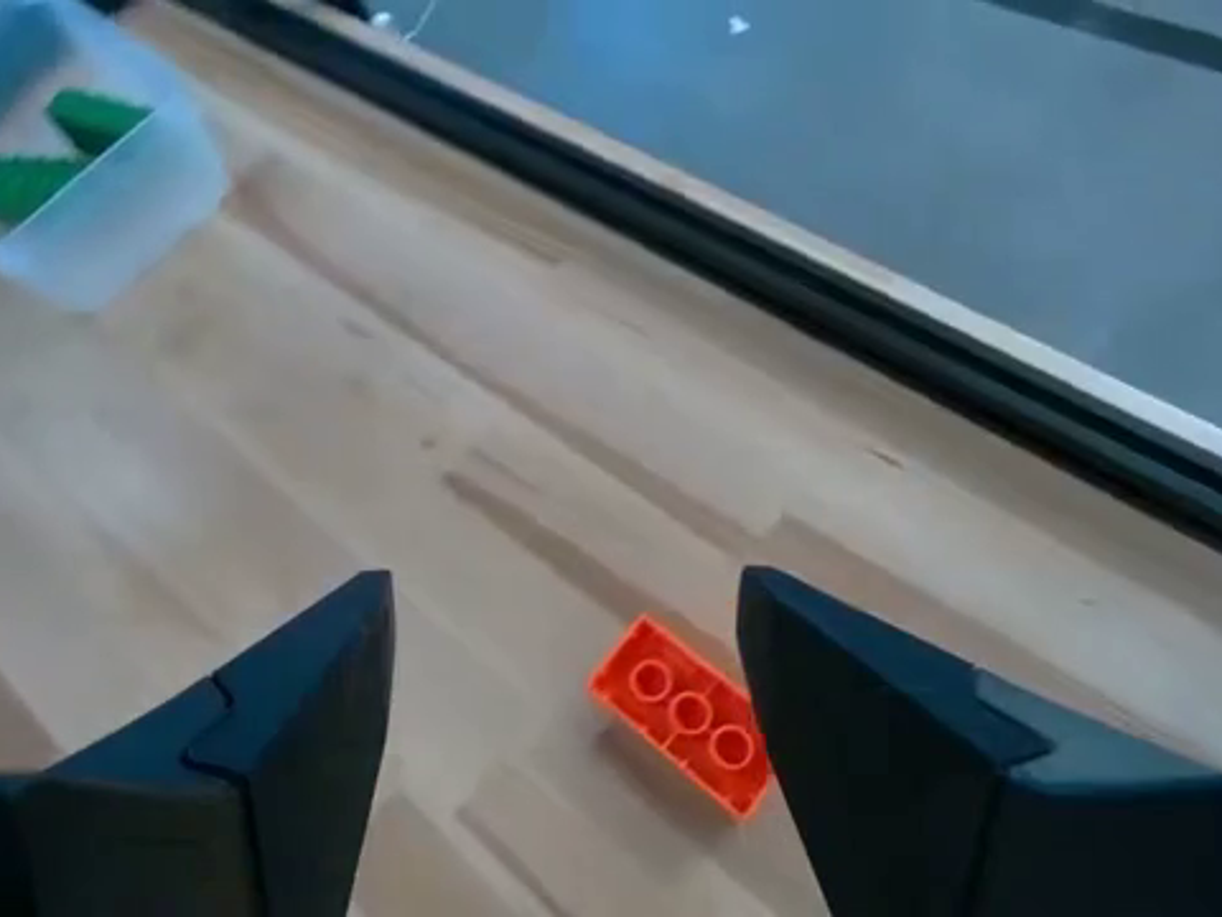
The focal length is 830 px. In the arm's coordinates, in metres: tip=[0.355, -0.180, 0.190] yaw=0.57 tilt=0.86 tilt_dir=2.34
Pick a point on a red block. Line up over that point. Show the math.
Red block: at (686, 714)
Spot straight below the gripper: (659, 779)
Offset right in the picture ≈ 0.011 m
Offset up in the picture ≈ 0.018 m
Picture right, in the arm's axes = (cos(yaw), sin(yaw)) = (cos(0.57), sin(0.57)) = (0.842, 0.540)
Picture up, in the arm's axes = (-sin(yaw), cos(yaw)) = (-0.540, 0.842)
Move = offset right × picture right + offset up × picture up = 0.011 × (0.842, 0.540) + 0.018 × (-0.540, 0.842) = (0.000, 0.021) m
Target = tip + move = (0.355, -0.180) + (0.000, 0.021) = (0.355, -0.159) m
Distance to move = √(0.000² + 0.021²) = 0.021 m
Lined up before the move (within 0.02 m)? 0.021 ≥ 0.02, so no
